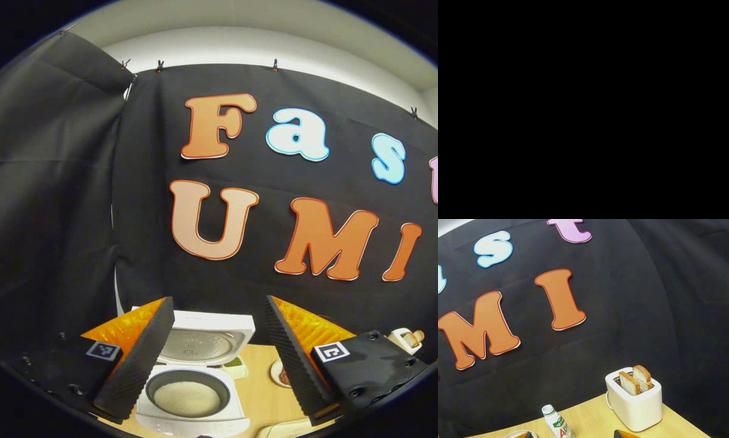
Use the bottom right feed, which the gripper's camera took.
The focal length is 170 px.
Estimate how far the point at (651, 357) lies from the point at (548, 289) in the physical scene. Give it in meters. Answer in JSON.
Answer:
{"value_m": 0.672}
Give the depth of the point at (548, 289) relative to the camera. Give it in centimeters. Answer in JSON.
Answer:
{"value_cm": 72.9}
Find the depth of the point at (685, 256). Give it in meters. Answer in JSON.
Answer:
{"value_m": 0.691}
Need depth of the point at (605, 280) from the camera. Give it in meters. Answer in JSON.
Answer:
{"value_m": 0.801}
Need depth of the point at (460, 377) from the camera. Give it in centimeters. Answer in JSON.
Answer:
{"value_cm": 64.1}
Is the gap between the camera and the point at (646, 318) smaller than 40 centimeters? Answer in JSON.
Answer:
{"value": false}
